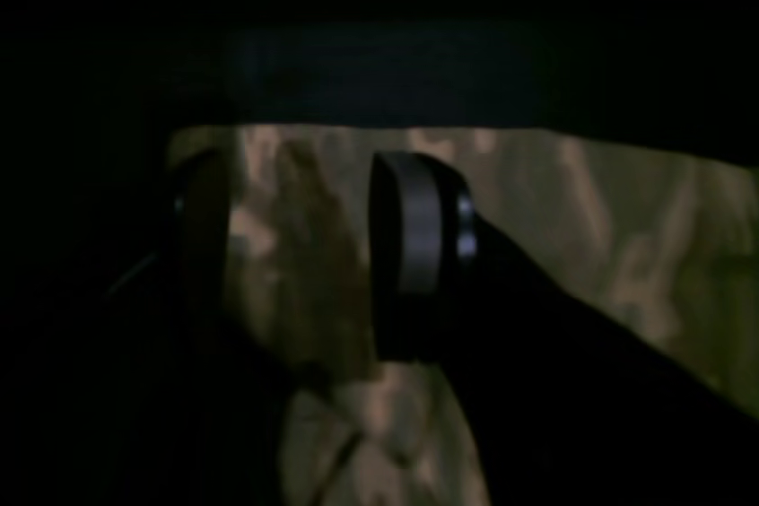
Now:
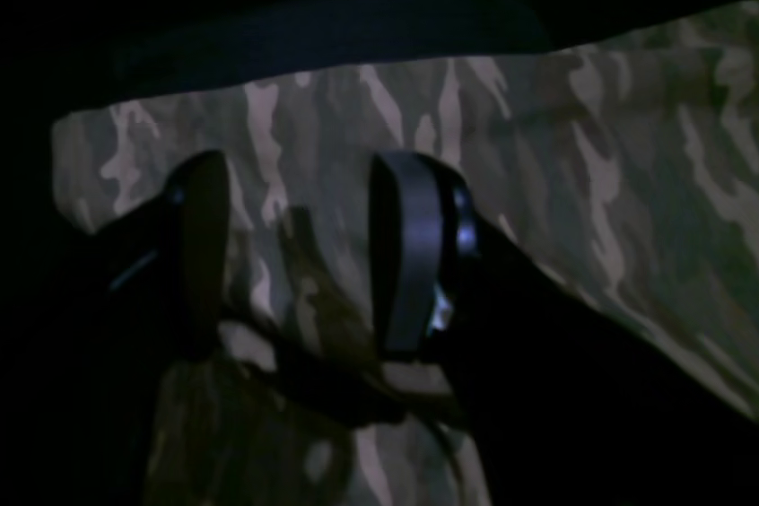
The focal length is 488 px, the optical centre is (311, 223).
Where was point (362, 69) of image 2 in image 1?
[560, 144]
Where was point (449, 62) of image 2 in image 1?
[676, 161]
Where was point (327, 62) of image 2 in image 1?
[513, 120]
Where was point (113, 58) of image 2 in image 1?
[242, 56]
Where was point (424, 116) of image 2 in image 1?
[632, 228]
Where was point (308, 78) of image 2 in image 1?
[489, 140]
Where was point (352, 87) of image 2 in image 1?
[544, 166]
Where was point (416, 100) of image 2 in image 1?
[625, 203]
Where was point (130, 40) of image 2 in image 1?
[265, 35]
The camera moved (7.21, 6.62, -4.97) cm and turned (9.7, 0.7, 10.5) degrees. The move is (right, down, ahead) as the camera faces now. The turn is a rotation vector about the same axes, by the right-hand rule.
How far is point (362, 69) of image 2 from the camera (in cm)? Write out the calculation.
Match in image 1: (560, 144)
Lens distortion: small
With the camera's turn undone = (560, 144) rotated by (-9.7, -0.7, -10.5) degrees = (537, 185)
Parallax in x = 537 - 362 = 175 px
Pixels from centre = 537 - 311 = 226 px
Depth = (focal length · move right - pixels from centre · move ahead) / parallax = (488 · 7.21 - 226 · (-4.97)) / 175 = (3518.48 - (-1123.22)) / 175 = 4641.7 / 175 = 26.5 cm
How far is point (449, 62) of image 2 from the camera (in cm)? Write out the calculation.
Match in image 1: (676, 161)
Lens distortion: small
With the camera's turn undone = (676, 161) rotated by (-9.7, -0.7, -10.5) degrees = (651, 181)
Parallax in x = 651 - 449 = 202 px
Pixels from centre = 651 - 311 = 340 px
Depth = (focal length · move right - pixels from centre · move ahead) / parallax = (488 · 7.21 - 340 · (-4.97)) / 202 = (3518.48 - (-1689.8)) / 202 = 5208.28 / 202 = 25.8 cm
